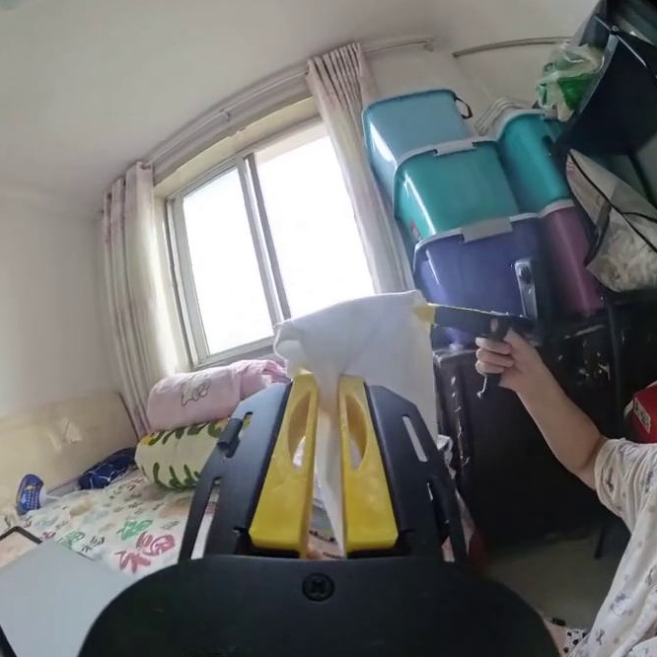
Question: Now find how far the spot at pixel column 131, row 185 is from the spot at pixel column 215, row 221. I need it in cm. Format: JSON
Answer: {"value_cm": 123.5}

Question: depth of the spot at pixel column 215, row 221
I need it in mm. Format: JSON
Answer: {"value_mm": 2909}

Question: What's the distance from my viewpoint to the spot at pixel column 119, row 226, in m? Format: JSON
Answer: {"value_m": 2.674}

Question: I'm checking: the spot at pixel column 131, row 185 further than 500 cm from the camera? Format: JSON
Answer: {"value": false}

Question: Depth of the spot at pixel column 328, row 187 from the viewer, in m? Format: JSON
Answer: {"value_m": 2.485}

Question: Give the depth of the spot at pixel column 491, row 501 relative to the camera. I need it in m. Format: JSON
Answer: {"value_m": 1.074}

